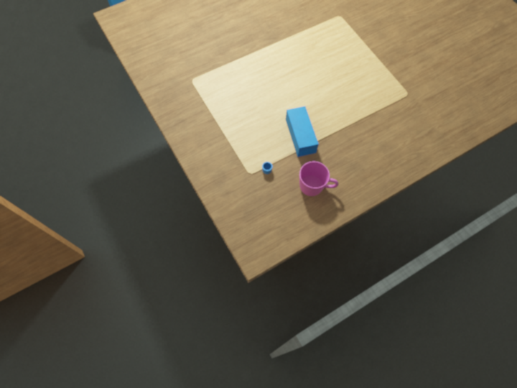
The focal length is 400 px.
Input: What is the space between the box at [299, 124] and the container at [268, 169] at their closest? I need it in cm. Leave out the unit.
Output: 9.1
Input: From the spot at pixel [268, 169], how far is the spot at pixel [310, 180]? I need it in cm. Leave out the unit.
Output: 13.6
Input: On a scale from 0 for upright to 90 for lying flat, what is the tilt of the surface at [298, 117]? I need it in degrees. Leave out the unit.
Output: 90
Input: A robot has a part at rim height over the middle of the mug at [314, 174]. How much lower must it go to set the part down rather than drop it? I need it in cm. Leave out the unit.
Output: 7.4
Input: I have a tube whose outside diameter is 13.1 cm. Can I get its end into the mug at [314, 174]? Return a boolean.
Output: false
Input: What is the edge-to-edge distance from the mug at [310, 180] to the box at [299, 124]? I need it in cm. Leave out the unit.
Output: 6.2
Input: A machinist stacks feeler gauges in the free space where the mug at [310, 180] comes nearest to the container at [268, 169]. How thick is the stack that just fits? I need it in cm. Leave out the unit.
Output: 9.0
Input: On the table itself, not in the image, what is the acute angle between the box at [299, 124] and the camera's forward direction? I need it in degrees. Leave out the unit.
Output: 15
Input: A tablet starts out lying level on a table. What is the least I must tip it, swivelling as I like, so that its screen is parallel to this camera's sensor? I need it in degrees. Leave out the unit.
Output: 23
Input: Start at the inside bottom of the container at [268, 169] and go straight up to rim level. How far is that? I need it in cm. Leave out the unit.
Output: 2.2
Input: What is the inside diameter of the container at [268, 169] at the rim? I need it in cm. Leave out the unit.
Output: 2.6
